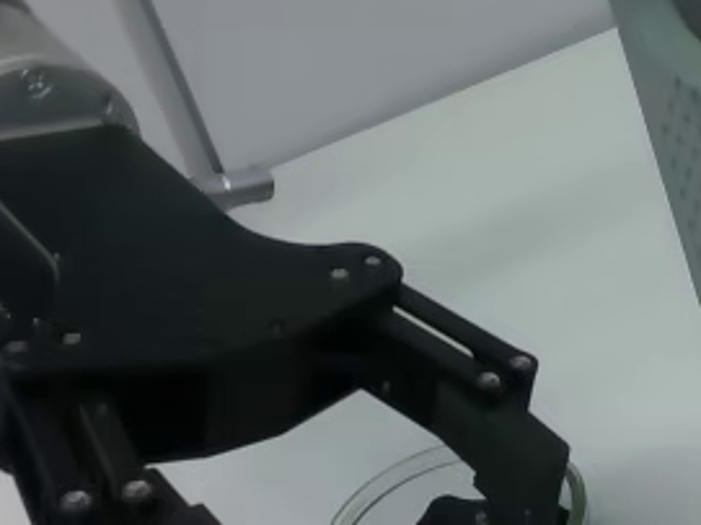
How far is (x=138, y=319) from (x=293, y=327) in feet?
0.107

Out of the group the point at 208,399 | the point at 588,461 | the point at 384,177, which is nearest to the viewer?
the point at 208,399

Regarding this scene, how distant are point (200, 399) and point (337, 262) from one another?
0.046 m

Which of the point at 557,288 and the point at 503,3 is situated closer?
the point at 557,288

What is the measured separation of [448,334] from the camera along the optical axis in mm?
357

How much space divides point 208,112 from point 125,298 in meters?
0.472

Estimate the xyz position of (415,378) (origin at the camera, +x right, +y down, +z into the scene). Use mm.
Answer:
(15, 27, 356)

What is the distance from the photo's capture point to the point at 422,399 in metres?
0.357

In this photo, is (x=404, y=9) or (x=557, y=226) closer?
(x=557, y=226)

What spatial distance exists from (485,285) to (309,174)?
7.10 inches

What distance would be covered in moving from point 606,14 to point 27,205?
0.516m

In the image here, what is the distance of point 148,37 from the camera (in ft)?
2.555

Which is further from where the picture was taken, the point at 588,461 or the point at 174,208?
the point at 588,461

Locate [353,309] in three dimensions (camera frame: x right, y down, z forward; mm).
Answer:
(1, 10, 349)

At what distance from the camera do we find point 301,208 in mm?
745

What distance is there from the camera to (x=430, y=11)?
80.1 cm

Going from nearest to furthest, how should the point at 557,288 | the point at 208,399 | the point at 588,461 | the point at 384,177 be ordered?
1. the point at 208,399
2. the point at 588,461
3. the point at 557,288
4. the point at 384,177

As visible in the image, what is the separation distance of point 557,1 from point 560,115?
103 millimetres

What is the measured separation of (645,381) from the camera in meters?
0.526

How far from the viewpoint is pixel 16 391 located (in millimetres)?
329

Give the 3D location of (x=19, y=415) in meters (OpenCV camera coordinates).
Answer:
(-0.067, 0.031, 0.328)

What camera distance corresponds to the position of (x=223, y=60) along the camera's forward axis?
794 millimetres

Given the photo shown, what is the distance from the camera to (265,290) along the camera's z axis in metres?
0.347
